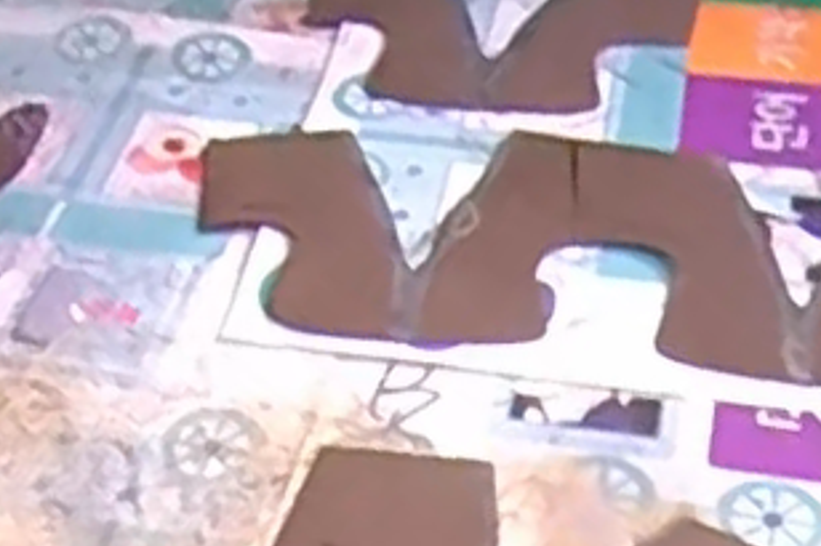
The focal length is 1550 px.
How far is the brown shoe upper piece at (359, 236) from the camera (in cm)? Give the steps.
Opposite edges: (201, 155), (545, 327)
Physical size: about 16.7 cm
Size in the image = sqrt((545 - 201)^2 + (327 - 155)^2) = 385 px
Depth = focal length * physical size / size in the image = 1550 * 16.7 / 385 = 67.2 cm
